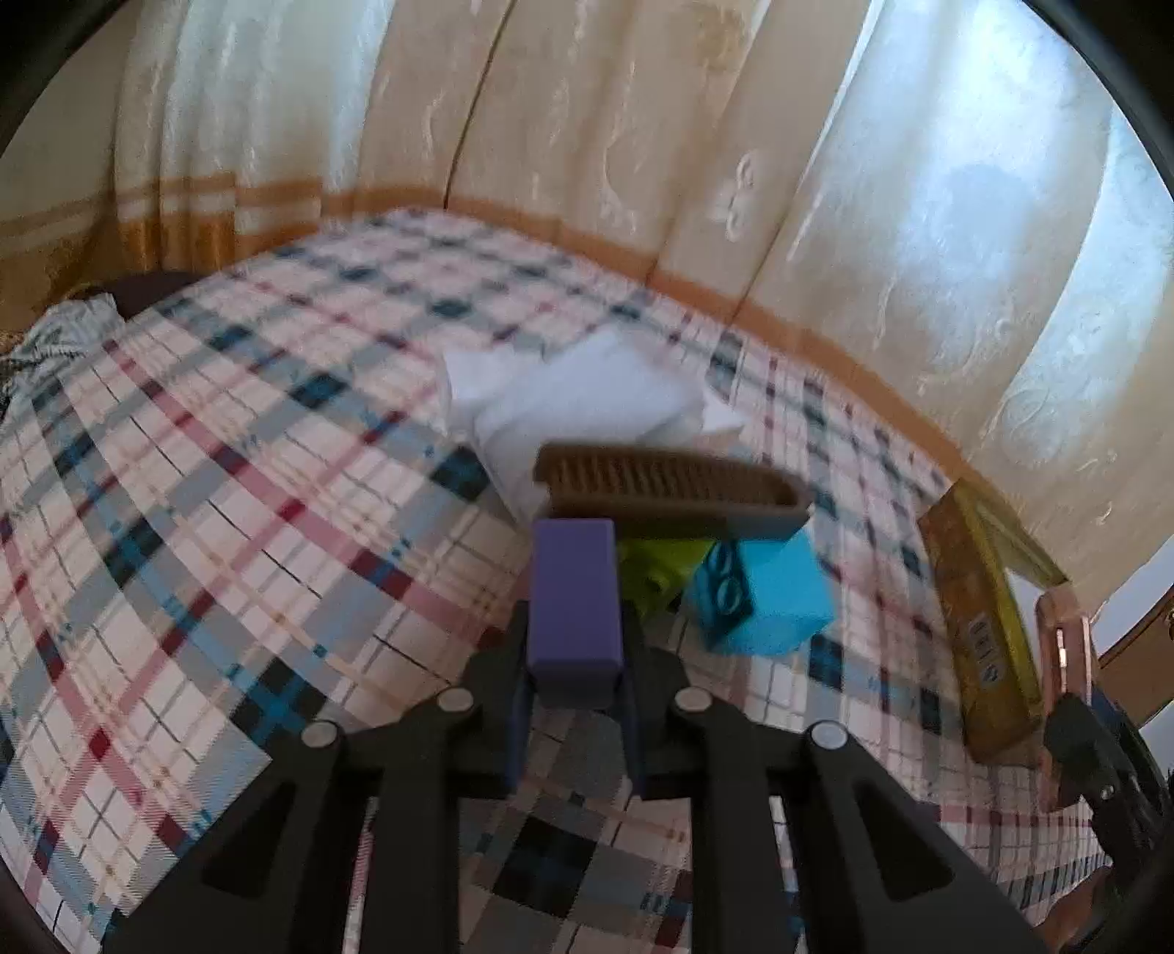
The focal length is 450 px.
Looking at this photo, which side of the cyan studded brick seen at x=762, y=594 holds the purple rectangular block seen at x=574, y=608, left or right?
left

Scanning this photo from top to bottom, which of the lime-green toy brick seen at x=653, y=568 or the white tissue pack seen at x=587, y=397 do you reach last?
the lime-green toy brick

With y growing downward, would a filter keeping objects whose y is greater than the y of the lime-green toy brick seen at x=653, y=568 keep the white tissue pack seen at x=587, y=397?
no

